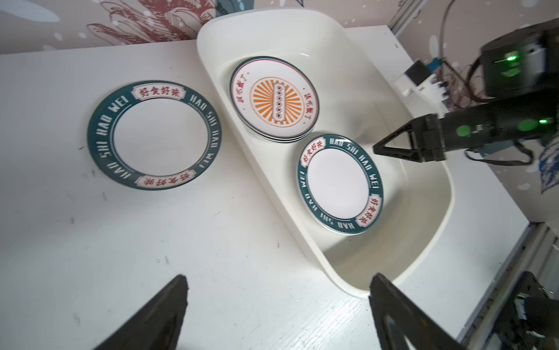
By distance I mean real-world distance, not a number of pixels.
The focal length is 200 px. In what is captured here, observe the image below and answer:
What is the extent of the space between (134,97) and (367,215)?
44.2 centimetres

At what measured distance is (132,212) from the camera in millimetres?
269

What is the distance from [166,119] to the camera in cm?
32.6

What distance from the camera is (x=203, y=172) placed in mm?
319

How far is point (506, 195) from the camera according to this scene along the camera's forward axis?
0.55m

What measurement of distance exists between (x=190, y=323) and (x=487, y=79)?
18.51 inches

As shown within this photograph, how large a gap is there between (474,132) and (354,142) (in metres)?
0.18

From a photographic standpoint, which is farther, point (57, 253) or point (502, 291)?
point (502, 291)

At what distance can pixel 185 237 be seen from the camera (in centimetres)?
27.7

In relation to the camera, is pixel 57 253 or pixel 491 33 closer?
pixel 57 253

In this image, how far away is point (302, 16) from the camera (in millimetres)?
413

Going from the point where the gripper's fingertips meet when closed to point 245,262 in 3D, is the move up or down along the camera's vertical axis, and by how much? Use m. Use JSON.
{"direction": "down", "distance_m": 0.076}

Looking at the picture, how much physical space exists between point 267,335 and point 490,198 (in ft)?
2.13

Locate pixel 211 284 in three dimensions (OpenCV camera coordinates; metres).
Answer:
(-0.091, 0.145, 0.268)

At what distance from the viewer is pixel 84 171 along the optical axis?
0.888 feet

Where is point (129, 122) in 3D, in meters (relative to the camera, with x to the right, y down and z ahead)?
(-0.231, -0.070, 0.306)

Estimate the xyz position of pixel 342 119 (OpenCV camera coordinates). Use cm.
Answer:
(14.8, -11.1, 45.4)

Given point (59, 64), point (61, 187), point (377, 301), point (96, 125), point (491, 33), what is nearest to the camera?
point (377, 301)

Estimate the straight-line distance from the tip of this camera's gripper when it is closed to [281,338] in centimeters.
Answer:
24.3

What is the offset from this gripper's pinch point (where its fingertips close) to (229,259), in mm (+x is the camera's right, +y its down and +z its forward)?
(-71, 69, 191)

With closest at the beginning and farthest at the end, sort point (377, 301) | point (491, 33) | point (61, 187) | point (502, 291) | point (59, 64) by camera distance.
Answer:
1. point (377, 301)
2. point (61, 187)
3. point (59, 64)
4. point (502, 291)
5. point (491, 33)

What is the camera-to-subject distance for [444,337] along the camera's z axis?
0.199 feet

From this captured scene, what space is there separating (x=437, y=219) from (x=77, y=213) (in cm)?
53.1

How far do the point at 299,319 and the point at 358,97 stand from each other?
42.4cm

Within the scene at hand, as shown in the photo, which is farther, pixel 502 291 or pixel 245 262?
pixel 502 291

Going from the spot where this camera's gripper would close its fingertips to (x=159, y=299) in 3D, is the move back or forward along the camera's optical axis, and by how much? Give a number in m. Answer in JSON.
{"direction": "back", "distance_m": 0.019}

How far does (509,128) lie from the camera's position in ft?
0.84
